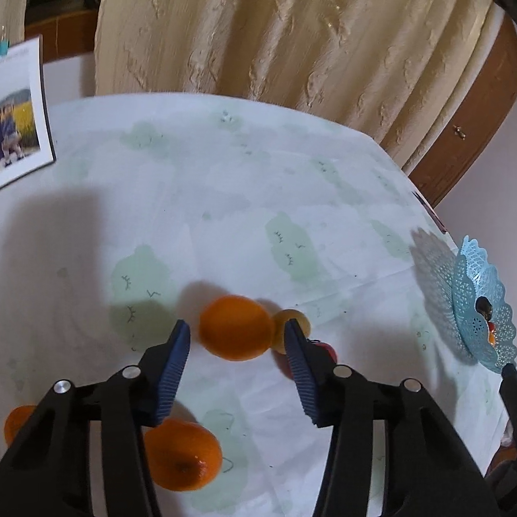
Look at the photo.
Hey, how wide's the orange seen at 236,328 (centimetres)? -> Approx. 4.1 cm.
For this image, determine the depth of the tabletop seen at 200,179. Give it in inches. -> Approx. 8.5 in.
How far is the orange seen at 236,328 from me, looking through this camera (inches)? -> Approx. 4.8 in.
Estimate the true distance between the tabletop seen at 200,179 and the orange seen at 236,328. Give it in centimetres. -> Approx. 14.9 cm.
